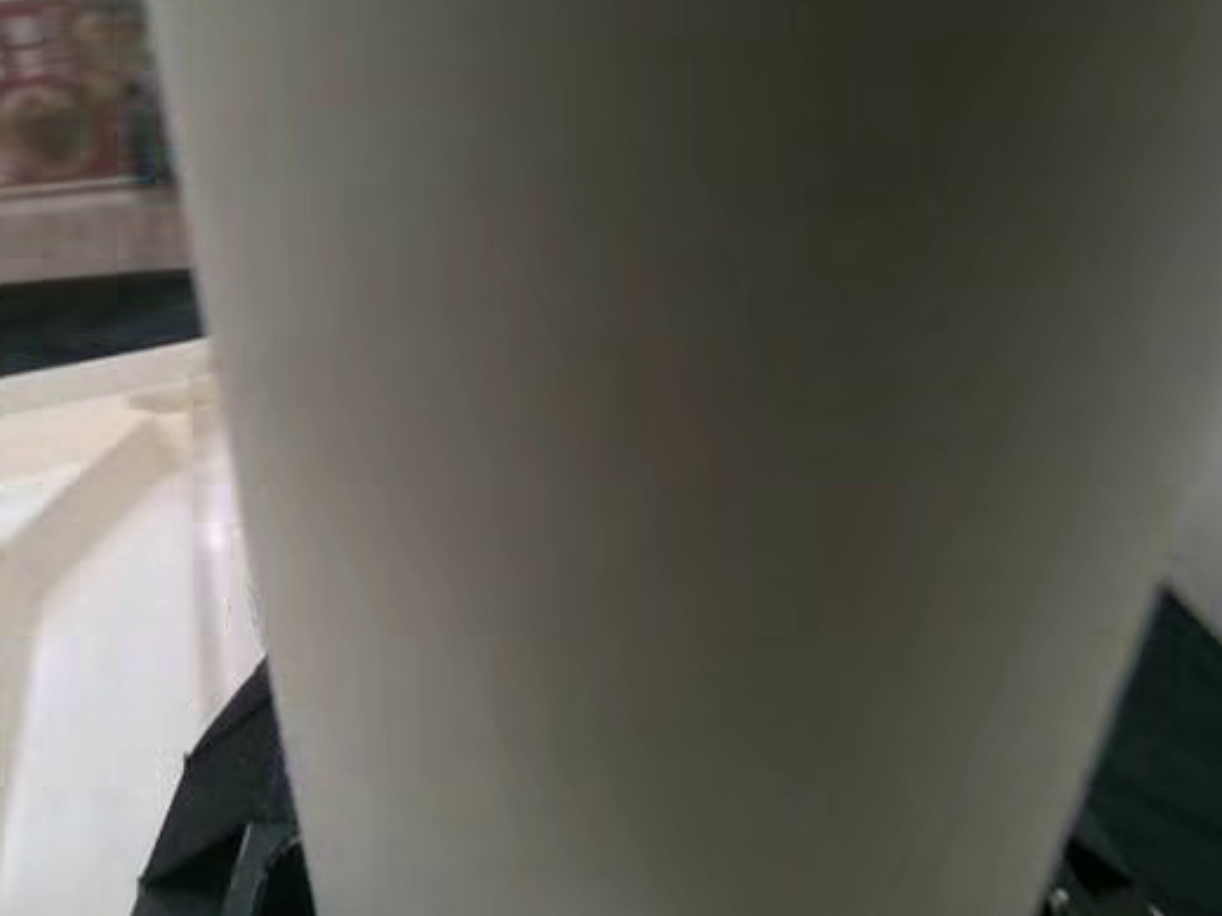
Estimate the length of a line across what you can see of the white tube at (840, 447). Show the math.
Real span ≈ 5.3 cm
Edges: (231, 447), (1204, 447)
Apparent span = 1204 - 231 = 973 px
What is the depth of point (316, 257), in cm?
4.5
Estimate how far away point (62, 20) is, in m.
0.867
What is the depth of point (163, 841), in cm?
6.9
